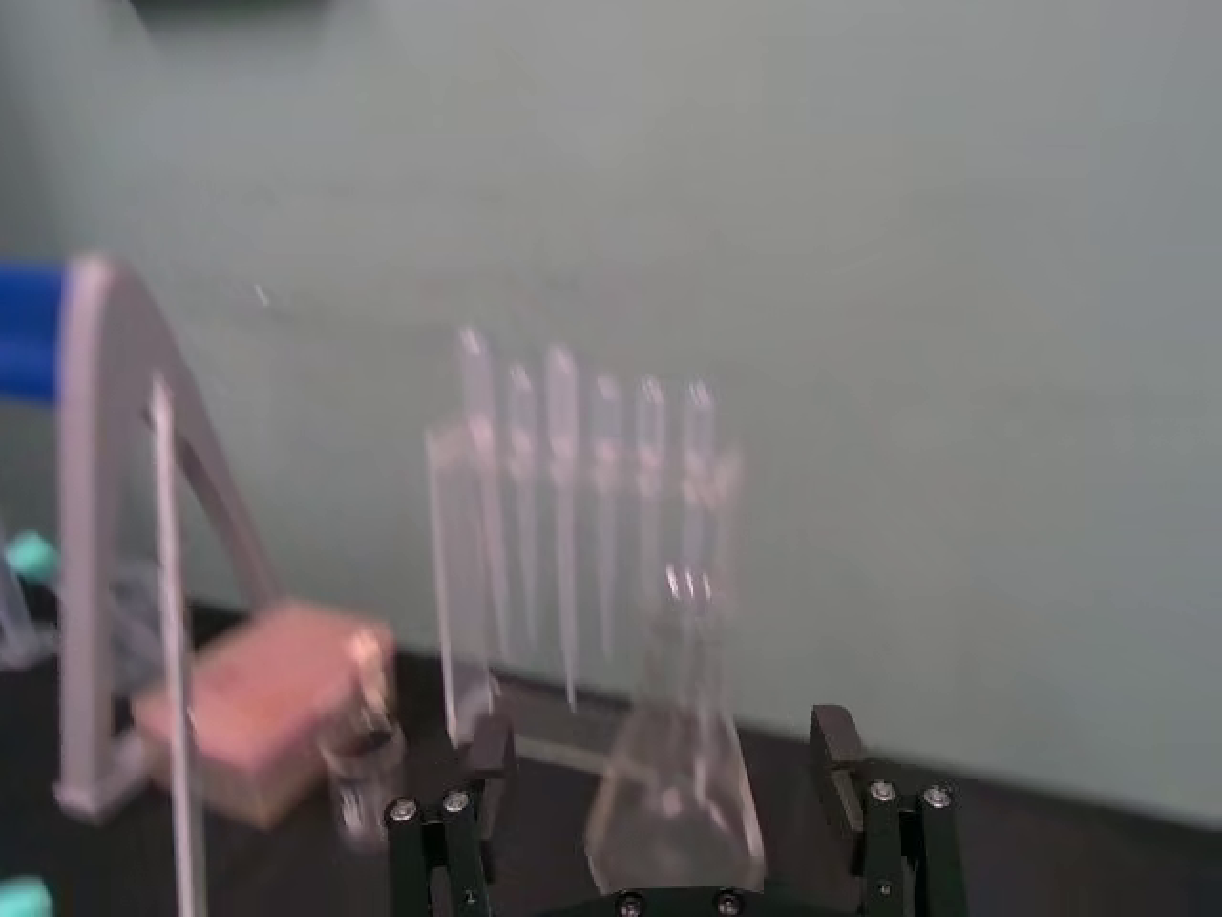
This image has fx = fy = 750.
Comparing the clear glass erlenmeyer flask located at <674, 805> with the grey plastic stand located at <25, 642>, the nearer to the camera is the clear glass erlenmeyer flask.
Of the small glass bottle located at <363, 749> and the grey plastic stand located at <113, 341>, the grey plastic stand is taller.
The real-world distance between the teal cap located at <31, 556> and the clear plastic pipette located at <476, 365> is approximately 292 millimeters.
